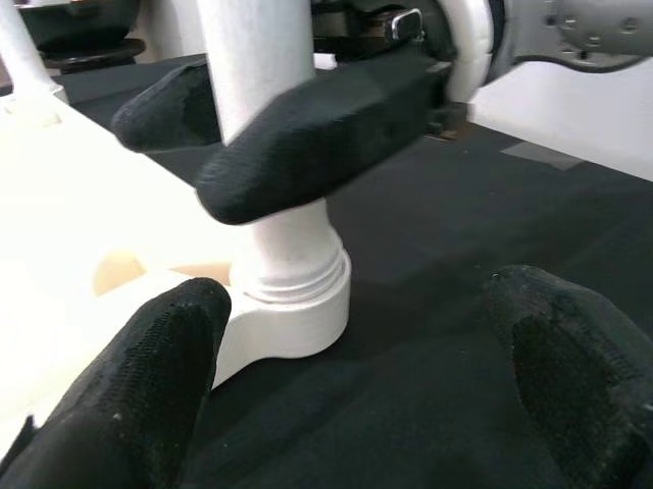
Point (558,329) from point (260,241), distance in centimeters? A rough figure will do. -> ~13 cm
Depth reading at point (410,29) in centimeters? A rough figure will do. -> ~13 cm
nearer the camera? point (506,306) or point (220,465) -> Point (506,306)
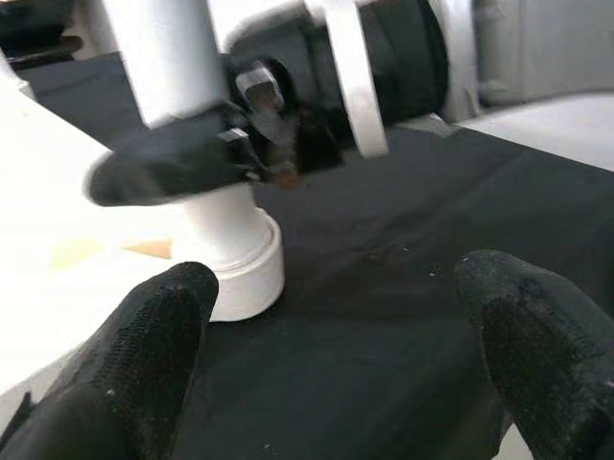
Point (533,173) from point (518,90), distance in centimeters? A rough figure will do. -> ~26 cm
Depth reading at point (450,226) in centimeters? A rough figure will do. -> ~30 cm
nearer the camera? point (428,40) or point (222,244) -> Point (428,40)
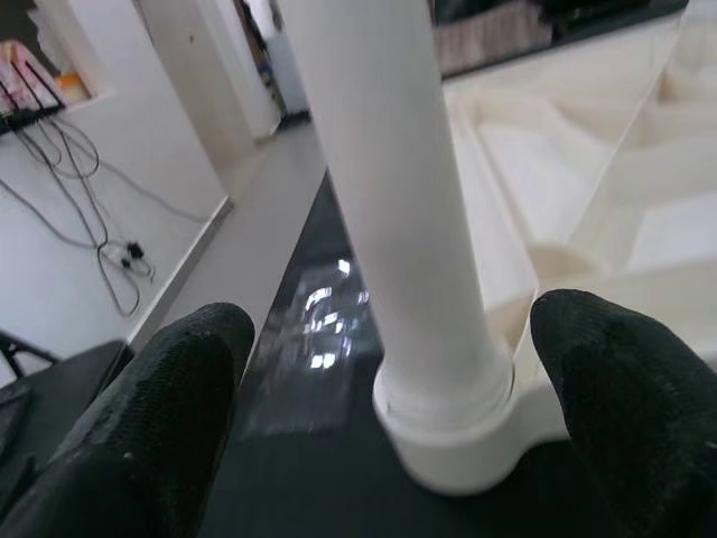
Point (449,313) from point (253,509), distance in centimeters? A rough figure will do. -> ~15 cm
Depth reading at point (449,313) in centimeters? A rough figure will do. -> ~16 cm
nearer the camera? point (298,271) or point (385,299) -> Point (385,299)
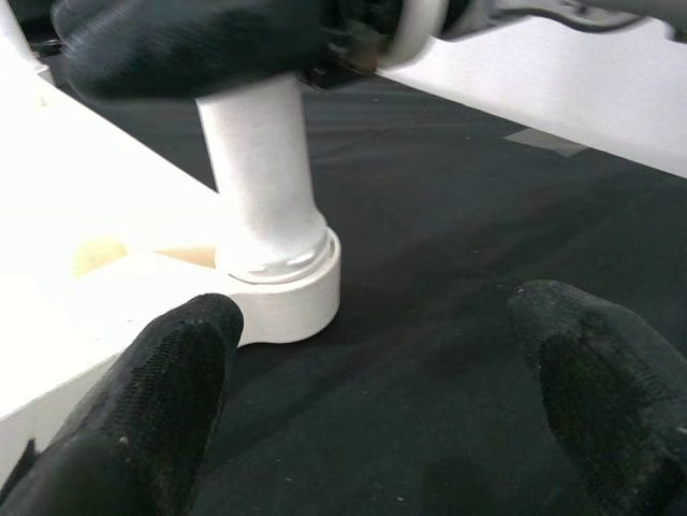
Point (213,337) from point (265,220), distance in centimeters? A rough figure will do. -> ~11 cm
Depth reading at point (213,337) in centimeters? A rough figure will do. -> ~8 cm
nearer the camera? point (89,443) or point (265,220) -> Point (89,443)
